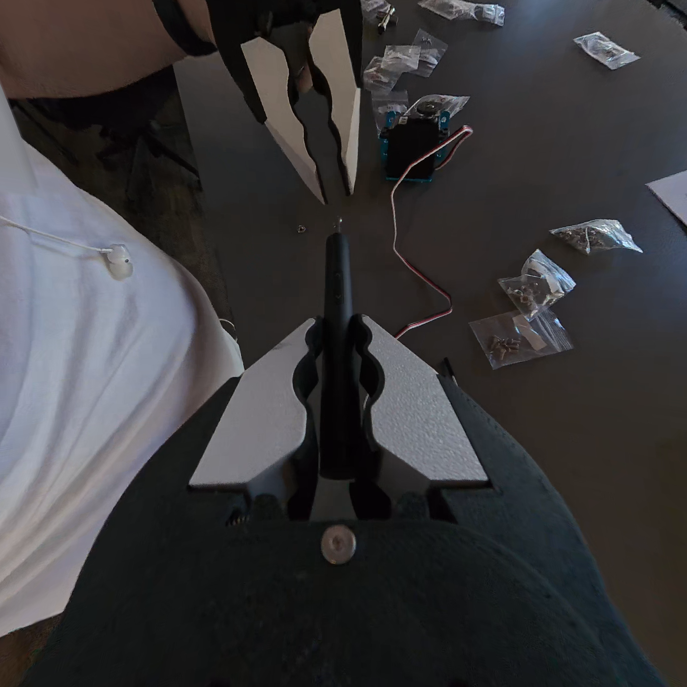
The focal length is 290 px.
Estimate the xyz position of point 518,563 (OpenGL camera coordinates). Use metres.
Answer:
(0.029, -0.036, -0.048)

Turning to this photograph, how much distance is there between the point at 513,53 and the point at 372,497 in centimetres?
49.0

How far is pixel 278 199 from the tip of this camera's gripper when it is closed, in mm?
181

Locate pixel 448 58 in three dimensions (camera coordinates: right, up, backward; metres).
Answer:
(0.121, 0.329, -0.333)

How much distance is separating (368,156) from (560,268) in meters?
0.203

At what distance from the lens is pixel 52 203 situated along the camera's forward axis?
0.156 meters

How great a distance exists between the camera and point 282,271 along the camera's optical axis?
0.246 m

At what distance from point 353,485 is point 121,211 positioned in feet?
6.641

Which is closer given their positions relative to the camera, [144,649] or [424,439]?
[144,649]

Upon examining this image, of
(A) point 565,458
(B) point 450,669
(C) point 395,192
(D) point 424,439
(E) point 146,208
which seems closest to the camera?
(B) point 450,669

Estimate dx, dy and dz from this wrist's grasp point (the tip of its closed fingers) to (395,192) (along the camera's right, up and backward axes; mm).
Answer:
(51, 129, -117)

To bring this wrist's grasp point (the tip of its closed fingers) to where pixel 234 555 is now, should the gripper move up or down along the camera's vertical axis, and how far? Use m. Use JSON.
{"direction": "down", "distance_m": 0.049}

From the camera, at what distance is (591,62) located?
12.72 inches

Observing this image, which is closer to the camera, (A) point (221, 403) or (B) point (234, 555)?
(B) point (234, 555)

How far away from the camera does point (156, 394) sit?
196 millimetres

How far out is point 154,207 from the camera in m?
1.567

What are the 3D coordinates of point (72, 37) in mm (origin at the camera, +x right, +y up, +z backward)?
(-210, 237, -223)

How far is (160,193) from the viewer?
1599 millimetres

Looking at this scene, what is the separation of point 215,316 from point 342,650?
0.259 meters

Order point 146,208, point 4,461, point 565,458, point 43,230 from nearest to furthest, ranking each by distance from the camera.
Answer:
point 4,461
point 43,230
point 565,458
point 146,208

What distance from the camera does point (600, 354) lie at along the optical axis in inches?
8.39

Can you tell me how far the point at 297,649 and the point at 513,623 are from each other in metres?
0.031

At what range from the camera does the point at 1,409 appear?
0.383 feet

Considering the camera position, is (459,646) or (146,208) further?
(146,208)

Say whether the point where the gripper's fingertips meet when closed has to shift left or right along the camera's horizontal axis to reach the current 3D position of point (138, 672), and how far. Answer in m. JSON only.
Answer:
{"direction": "left", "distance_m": 0.025}

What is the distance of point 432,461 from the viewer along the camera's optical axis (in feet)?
0.223

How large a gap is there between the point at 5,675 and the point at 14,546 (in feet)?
5.337
